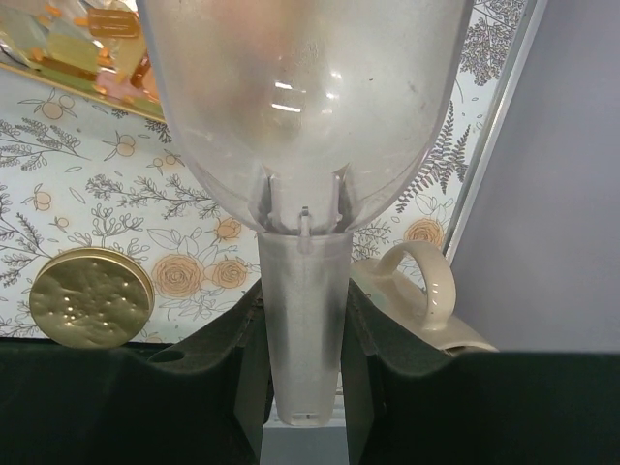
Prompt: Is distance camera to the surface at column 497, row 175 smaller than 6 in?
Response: No.

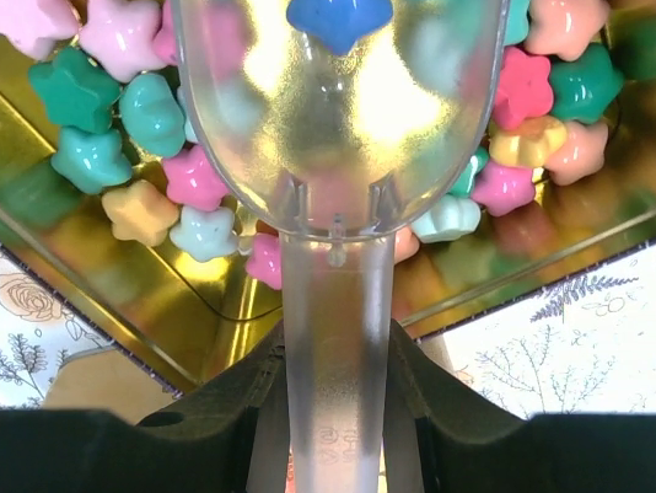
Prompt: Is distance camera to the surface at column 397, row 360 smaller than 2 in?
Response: No.

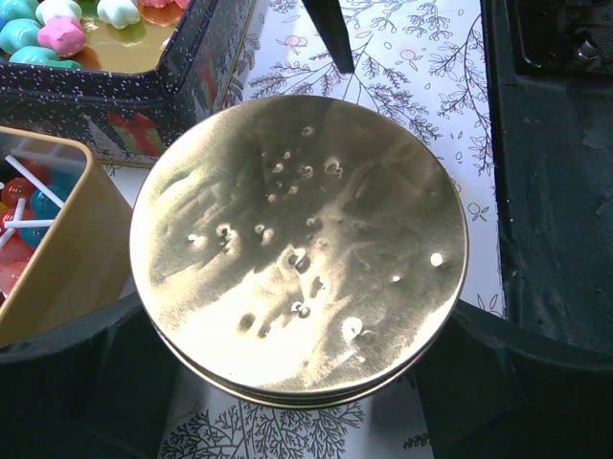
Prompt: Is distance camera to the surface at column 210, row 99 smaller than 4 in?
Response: No.

